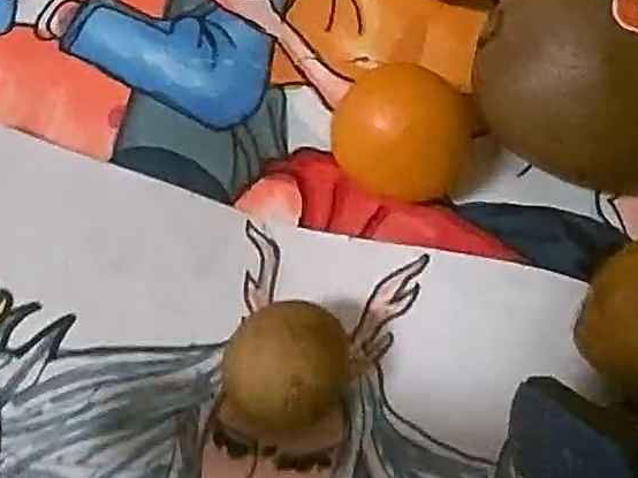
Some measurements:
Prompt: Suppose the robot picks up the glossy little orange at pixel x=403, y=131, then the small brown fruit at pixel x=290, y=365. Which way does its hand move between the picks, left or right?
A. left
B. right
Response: A

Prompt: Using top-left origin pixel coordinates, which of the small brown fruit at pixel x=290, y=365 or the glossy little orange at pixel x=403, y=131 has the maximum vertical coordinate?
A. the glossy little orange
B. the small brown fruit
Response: B

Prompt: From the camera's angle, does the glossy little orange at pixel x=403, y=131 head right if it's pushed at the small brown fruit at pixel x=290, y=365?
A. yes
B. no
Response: B

